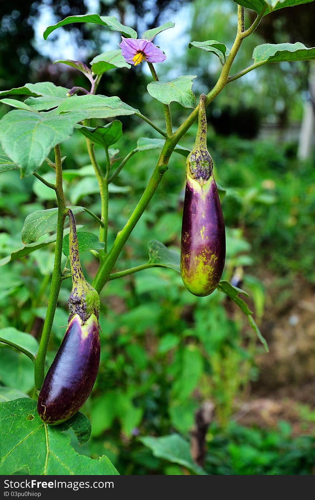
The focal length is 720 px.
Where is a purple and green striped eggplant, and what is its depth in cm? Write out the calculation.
Position in the image: (73, 349)
Opposite edges: (62, 421), (71, 212)
Size in the image = √((71 - 62)² + (421 - 212)²) = 209 px
Physical size ≈ 17.1 cm
Depth = focal length · physical size / size in the image = 720 · 17.1 / 209 = 58.9 cm
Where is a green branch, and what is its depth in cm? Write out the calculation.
Position in the image: (54, 276)
Opposite edges: (38, 390), (58, 144)
Size in the image = √((58 - 38)² + (390 - 144)²) = 247 px
Physical size ≈ 20.9 cm
Depth = focal length · physical size / size in the image = 720 · 20.9 / 247 = 60.9 cm
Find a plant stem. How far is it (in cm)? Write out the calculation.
Position in the image: (163, 163)
Opposite edges: (95, 287), (263, 9)
Size in the image = √((263 - 95)² + (287 - 9)²) = 325 px
Physical size ≈ 29.3 cm
Depth = focal length · physical size / size in the image = 720 · 29.3 / 325 = 64.9 cm
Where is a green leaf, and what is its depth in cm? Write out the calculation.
Position in the image: (96, 21)
Opposite edges: (48, 26), (135, 32)
Size in the image = √((135 - 48)² + (32 - 26)²) = 87 px
Physical size ≈ 7.9 cm
Depth = focal length · physical size / size in the image = 720 · 7.9 / 87 = 65.4 cm
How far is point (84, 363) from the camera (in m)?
0.582
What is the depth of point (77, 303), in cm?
59.0
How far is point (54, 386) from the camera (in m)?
0.579
